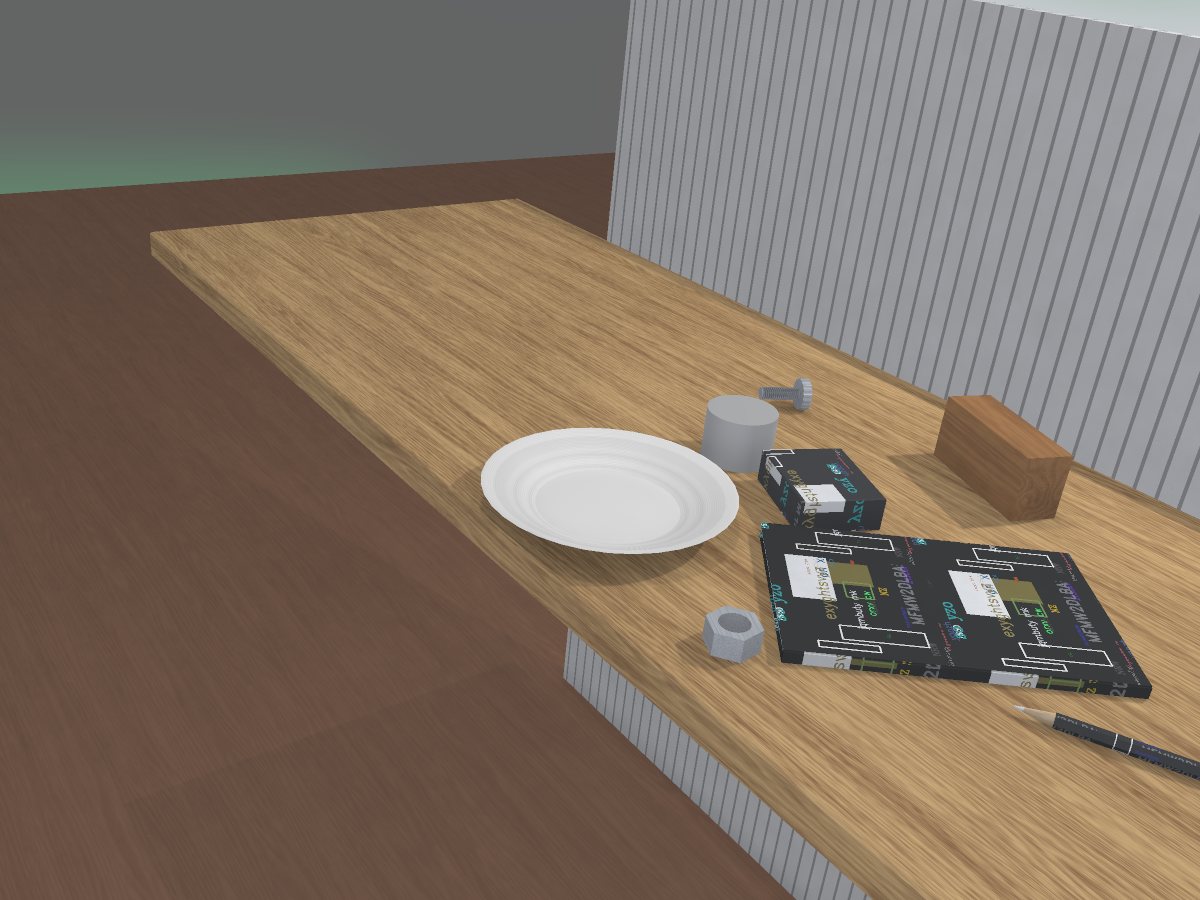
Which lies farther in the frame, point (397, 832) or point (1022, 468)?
point (397, 832)

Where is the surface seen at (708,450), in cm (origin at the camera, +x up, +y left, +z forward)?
(0.0, -8.8, 92.3)

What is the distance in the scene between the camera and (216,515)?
253.2cm

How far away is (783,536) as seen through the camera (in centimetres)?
81.3

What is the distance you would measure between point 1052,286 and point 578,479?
603 millimetres

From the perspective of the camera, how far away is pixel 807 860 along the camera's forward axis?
66.00 inches

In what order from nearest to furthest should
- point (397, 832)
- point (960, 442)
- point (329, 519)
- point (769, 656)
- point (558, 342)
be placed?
point (769, 656), point (960, 442), point (558, 342), point (397, 832), point (329, 519)

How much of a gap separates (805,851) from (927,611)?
1056 millimetres

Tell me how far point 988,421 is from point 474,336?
0.493 meters

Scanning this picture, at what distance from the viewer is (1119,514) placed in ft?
2.996

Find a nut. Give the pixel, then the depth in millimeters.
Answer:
[732,634], 686 millimeters

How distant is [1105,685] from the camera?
0.692m

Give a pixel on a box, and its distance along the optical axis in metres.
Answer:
(821, 489), 0.844 metres

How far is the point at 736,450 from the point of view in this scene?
907mm

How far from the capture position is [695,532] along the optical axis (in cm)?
79.6

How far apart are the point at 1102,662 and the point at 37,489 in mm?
2432

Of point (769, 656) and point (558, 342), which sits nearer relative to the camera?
point (769, 656)

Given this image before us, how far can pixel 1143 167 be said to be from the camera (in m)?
1.076

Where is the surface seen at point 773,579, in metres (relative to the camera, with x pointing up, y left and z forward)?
(-0.087, -0.116, 0.760)
